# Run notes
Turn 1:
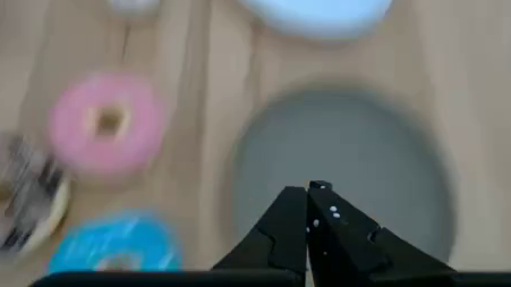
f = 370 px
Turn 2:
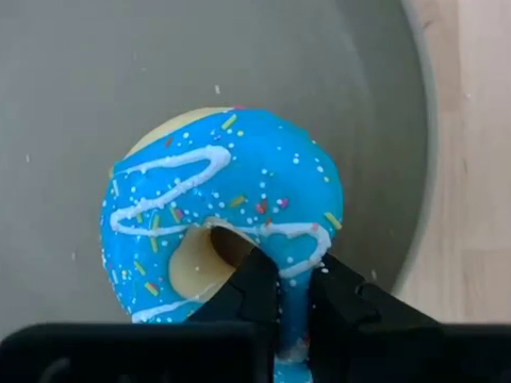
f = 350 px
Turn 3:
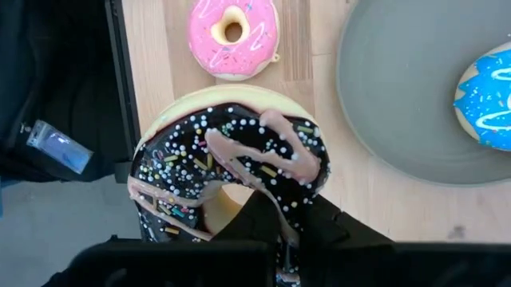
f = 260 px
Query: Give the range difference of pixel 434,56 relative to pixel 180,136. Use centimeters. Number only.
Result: 12.8
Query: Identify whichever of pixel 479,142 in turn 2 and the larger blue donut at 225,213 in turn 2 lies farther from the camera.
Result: pixel 479,142 in turn 2
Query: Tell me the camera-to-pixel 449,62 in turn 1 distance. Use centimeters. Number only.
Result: 38.9
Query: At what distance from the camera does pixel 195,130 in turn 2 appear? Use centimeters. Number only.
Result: 8.7
